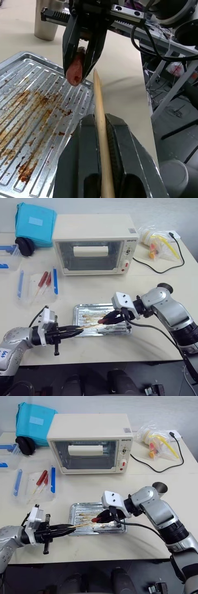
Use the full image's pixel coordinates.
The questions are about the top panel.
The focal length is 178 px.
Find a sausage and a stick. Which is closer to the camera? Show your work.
Sausage: pixel (75, 68), depth ≈ 18.4 cm
Stick: pixel (101, 135), depth ≈ 8.2 cm
Comparison: 8.2 < 18.4
Closer: stick
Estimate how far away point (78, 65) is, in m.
0.184
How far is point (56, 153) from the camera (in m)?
0.175
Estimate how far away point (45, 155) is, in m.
0.171
